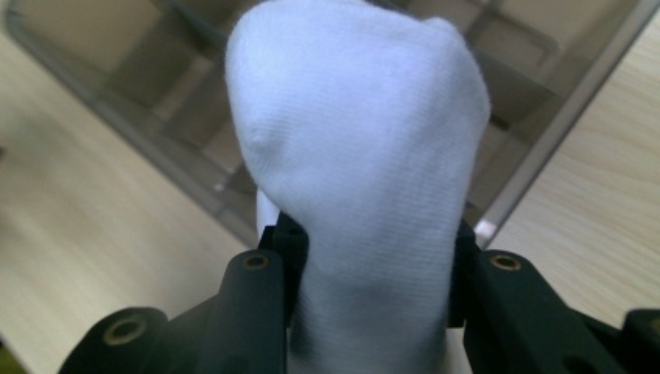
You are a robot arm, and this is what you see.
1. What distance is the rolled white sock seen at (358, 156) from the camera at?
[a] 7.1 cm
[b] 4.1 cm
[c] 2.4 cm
[a] 7.1 cm
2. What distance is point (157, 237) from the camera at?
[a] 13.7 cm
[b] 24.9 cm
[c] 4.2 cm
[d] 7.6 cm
[b] 24.9 cm
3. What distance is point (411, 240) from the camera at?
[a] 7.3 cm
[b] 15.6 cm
[a] 7.3 cm
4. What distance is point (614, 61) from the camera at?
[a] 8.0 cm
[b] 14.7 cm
[b] 14.7 cm
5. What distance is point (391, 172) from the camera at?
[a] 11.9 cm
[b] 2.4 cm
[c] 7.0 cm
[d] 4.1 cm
[c] 7.0 cm
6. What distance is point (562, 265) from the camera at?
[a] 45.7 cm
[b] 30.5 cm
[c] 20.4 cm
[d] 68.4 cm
[c] 20.4 cm
